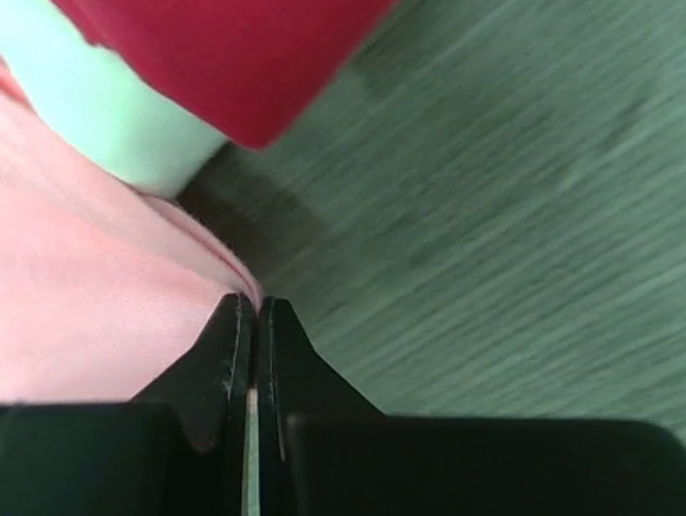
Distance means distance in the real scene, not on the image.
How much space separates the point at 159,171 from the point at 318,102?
4.5 centimetres

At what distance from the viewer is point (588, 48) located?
14.5 centimetres

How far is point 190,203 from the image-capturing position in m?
0.18

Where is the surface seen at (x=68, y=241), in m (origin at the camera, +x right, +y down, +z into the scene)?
(-0.080, -0.005, 0.186)

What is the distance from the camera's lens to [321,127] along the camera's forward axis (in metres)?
0.17

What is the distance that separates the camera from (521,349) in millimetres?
164

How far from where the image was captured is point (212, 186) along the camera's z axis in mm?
178

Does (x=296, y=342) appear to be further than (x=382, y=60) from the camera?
No

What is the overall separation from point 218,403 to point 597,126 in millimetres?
106

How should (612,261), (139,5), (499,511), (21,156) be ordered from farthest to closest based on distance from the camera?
1. (21,156)
2. (612,261)
3. (139,5)
4. (499,511)

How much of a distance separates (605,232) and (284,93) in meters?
0.09

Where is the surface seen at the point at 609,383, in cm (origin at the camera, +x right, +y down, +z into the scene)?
(6.0, 2.8, 15.9)

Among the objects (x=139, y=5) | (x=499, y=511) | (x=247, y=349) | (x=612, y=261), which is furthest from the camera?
(x=612, y=261)

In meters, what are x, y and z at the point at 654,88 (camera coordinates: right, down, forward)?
(0.064, -0.035, 0.143)

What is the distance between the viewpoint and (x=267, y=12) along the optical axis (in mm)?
88

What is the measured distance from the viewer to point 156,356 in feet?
0.61

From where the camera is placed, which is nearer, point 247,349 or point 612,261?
point 247,349

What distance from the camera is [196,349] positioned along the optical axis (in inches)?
4.27

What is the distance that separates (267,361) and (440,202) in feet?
0.24

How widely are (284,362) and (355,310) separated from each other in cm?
7.2

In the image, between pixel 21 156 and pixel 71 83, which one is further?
pixel 21 156

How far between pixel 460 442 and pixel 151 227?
0.461ft

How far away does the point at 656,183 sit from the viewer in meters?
0.15
